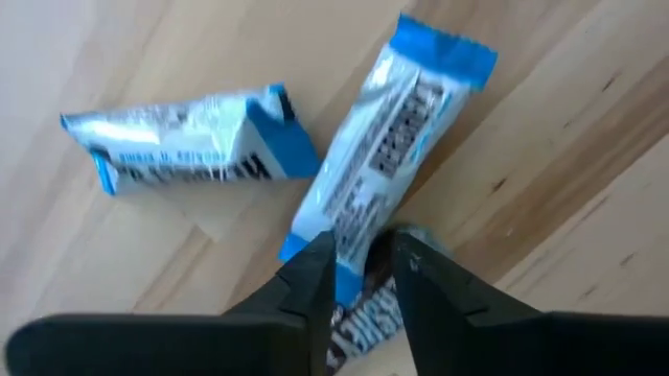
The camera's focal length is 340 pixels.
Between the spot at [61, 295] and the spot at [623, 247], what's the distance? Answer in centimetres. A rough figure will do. 23
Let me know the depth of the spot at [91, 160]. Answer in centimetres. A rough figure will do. 14
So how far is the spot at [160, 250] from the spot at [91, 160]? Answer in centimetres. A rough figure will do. 5
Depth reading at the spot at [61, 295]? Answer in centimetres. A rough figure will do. 16
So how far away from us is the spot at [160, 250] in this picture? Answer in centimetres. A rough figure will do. 14
